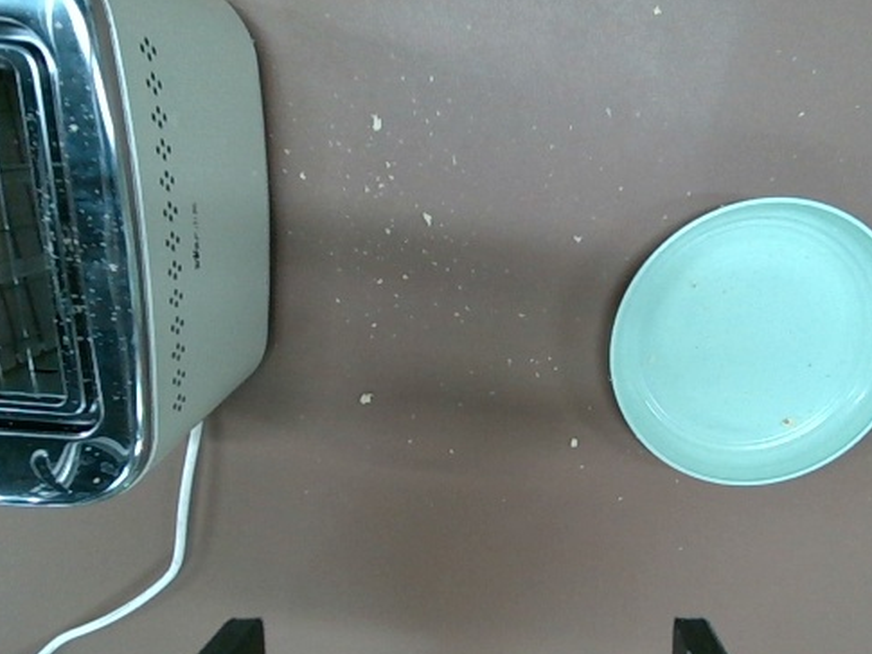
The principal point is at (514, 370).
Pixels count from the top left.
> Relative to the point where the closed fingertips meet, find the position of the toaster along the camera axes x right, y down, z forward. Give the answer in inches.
[-5.9, -5.2, 4.1]
